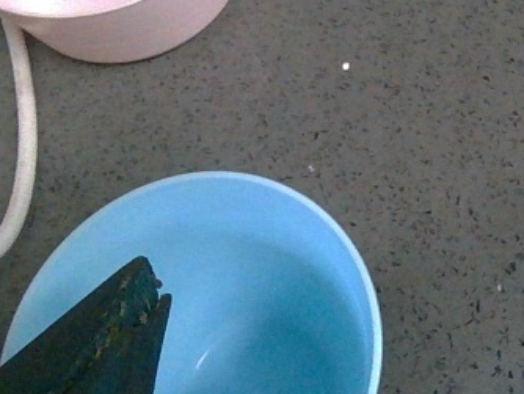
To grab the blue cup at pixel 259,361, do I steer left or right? left
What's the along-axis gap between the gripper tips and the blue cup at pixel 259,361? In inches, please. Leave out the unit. 2.4
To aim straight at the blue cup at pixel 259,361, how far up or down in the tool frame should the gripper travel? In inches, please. down: 3.8
